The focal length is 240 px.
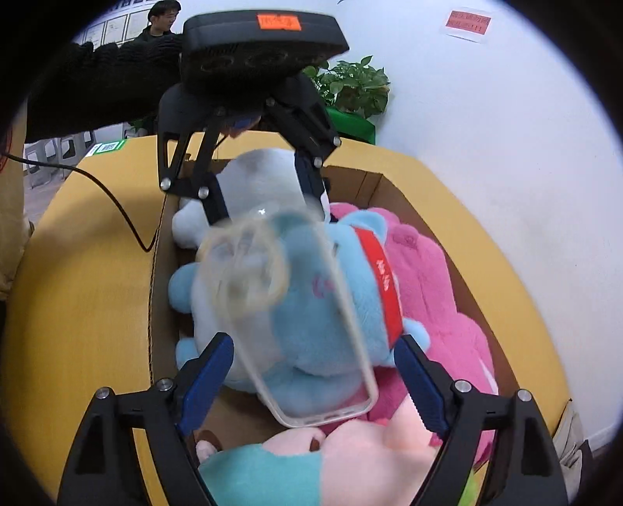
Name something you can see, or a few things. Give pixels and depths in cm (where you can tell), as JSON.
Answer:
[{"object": "pink plush", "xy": [440, 304], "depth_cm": 21.9}, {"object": "cardboard box", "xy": [163, 295]}, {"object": "pink-and-teal plush", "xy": [311, 467]}, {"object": "black cable", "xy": [116, 202]}, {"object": "red band", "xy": [383, 283]}, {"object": "clear phone case", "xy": [311, 327]}]

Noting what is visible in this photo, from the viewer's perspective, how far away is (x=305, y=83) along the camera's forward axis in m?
0.15

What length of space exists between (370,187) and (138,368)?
0.46 meters

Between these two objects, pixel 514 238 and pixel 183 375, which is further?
pixel 514 238

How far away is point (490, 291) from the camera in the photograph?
17.04 inches

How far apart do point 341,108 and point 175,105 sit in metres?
1.17

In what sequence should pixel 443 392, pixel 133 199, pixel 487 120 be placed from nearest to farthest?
pixel 443 392, pixel 133 199, pixel 487 120

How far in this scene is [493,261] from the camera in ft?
1.72

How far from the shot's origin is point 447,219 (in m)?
0.57

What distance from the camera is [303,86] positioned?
0.15 meters

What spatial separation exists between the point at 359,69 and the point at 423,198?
85.5cm

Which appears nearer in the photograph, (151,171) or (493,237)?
(151,171)

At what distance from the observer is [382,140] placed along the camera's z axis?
1064 mm

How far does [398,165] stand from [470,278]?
0.47 m

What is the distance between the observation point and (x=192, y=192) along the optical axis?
0.14 m

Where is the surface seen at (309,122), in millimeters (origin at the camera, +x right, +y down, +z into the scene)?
(-3, -115, 166)

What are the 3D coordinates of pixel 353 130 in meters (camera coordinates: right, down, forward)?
(0.208, -0.696, 1.068)

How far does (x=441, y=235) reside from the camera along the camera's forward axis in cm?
50.6
